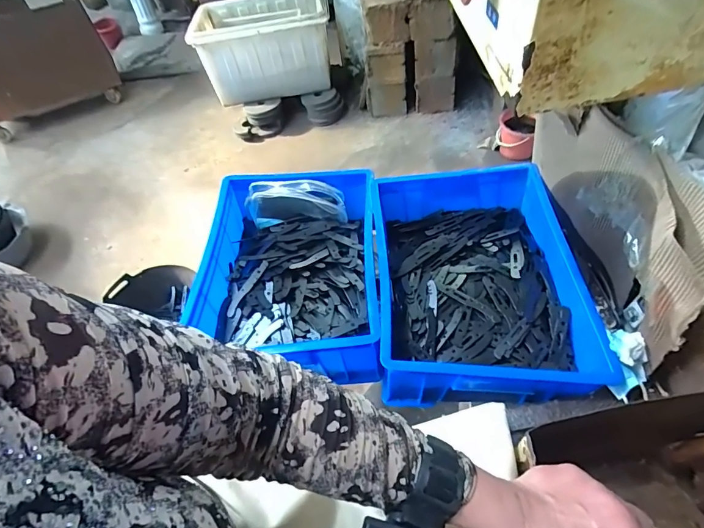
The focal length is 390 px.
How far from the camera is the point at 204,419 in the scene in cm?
23.2

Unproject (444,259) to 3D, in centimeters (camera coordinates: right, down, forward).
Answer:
(16.7, -0.8, 70.3)

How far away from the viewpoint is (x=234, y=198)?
31.61 inches

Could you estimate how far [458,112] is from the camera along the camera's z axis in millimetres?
2155

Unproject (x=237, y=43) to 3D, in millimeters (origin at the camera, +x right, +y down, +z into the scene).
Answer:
(-521, -1005, 1821)

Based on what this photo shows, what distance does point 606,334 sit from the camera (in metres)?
0.511

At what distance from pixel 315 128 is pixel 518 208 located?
1.623 m

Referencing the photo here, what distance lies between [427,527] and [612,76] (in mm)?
413

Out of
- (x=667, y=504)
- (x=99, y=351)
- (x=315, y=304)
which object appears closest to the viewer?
(x=99, y=351)

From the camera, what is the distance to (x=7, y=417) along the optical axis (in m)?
0.155

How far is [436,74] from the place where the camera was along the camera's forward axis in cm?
207.6

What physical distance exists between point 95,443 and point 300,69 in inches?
82.37

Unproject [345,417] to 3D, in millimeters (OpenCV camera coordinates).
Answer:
(-4, 114, 287)

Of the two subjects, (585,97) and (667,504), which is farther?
(667,504)

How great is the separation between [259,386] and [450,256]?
50.9cm

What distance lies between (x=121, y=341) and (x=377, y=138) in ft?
6.429

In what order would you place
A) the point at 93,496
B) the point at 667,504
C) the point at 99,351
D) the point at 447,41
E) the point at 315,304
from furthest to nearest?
the point at 447,41 > the point at 315,304 > the point at 667,504 > the point at 99,351 > the point at 93,496

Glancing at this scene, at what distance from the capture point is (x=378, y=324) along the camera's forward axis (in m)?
0.546

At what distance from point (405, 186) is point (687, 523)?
0.640 m

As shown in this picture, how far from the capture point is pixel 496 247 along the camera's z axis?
702 millimetres

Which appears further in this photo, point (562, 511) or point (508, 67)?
point (508, 67)

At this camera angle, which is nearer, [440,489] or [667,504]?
[440,489]

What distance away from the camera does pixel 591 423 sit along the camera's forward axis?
0.372m
